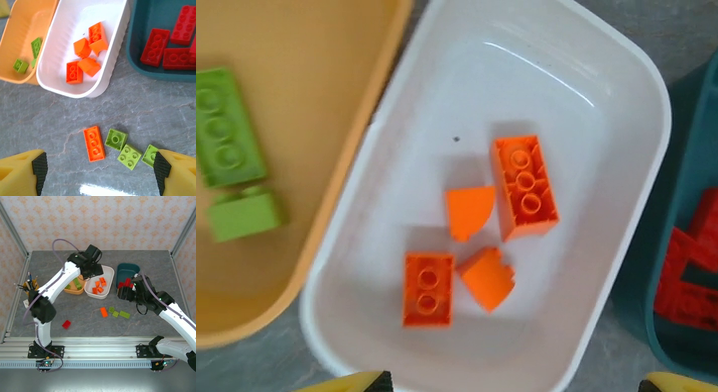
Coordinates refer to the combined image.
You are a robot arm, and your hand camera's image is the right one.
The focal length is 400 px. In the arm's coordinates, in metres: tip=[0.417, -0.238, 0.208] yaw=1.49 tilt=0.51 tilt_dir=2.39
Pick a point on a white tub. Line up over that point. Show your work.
White tub: at (525, 70)
Where the gripper would land: (430, 283)
Error right in the picture ~ 0.072 m
Error up in the picture ~ 0.146 m
Picture right, in the arm's axes = (cos(yaw), sin(yaw)) = (cos(1.49), sin(1.49)) = (0.081, 0.997)
Picture up, in the arm's axes = (-sin(yaw), cos(yaw)) = (-0.997, 0.081)
Move = error right * picture right + error up * picture up = 0.072 * (0.081, 0.997) + 0.146 * (-0.997, 0.081) = (-0.140, 0.084) m
New position = tip + move = (0.417, -0.238) + (-0.140, 0.084) = (0.277, -0.154) m
Length of the move = sqrt((-0.140)**2 + 0.084**2) = 0.163 m
Lined up before the move (within 0.02 m)? 0.163 >= 0.02, so no
